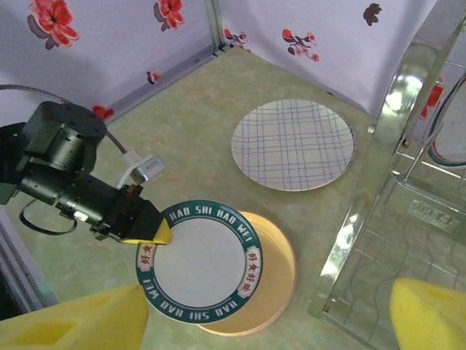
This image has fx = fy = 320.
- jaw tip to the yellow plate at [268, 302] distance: 438 millimetres
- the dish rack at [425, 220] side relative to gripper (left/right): right
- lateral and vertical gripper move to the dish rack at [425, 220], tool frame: 105 millimetres right, 43 millimetres down
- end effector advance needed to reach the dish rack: 104 millimetres
